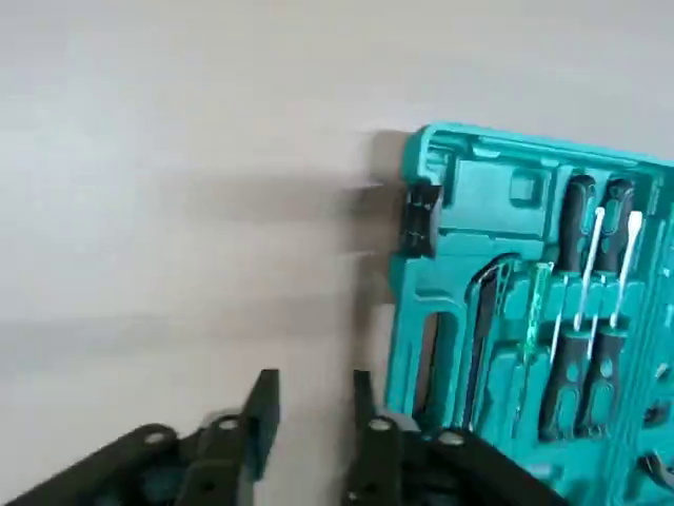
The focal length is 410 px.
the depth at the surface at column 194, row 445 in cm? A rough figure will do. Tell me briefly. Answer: In camera coordinates, the surface at column 194, row 445 has a depth of 11 centimetres.
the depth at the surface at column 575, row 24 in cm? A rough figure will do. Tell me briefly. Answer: In camera coordinates, the surface at column 575, row 24 has a depth of 32 centimetres.
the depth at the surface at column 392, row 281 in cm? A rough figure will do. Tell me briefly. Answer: In camera coordinates, the surface at column 392, row 281 has a depth of 29 centimetres.
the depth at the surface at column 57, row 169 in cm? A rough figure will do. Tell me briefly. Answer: In camera coordinates, the surface at column 57, row 169 has a depth of 23 centimetres.
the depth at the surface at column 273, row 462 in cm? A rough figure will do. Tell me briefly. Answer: In camera coordinates, the surface at column 273, row 462 has a depth of 31 centimetres.
